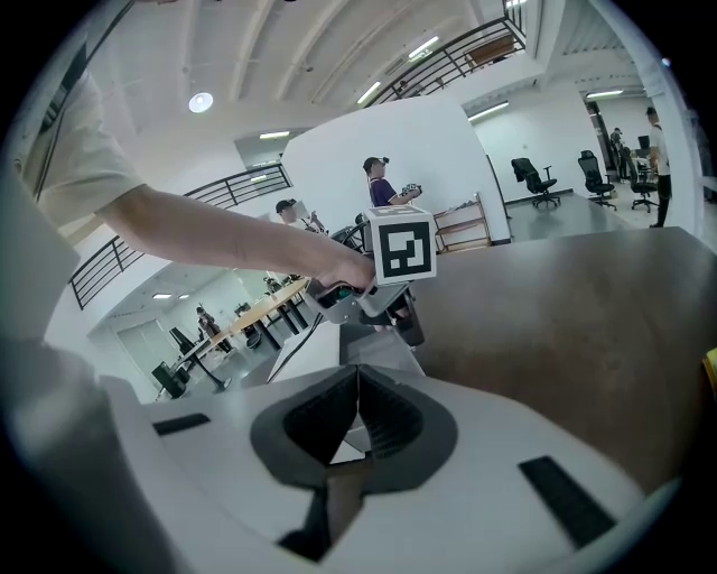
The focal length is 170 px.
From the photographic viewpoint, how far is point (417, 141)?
1.89 m

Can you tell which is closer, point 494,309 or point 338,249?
point 338,249

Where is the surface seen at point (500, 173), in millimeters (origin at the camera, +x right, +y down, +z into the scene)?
(3416, -2665, 2929)

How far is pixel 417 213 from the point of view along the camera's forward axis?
0.503 ft

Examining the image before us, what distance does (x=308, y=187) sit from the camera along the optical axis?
3.71m

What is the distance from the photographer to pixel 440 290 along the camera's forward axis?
42.2 cm

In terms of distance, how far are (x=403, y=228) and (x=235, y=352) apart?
4433 mm

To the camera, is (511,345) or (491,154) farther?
(491,154)

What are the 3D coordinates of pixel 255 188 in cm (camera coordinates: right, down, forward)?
(-263.6, -243.3, 362.6)

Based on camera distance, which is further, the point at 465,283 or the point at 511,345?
the point at 465,283

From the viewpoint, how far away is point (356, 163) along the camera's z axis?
8.562ft

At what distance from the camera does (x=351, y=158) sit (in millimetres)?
2618

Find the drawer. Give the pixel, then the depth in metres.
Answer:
(375, 350), 0.335 metres

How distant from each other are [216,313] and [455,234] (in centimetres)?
597.0

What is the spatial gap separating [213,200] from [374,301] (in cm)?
484.3

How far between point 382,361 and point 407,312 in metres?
0.14

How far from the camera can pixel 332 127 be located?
2.45 meters

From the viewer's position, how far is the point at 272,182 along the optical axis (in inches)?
154.22
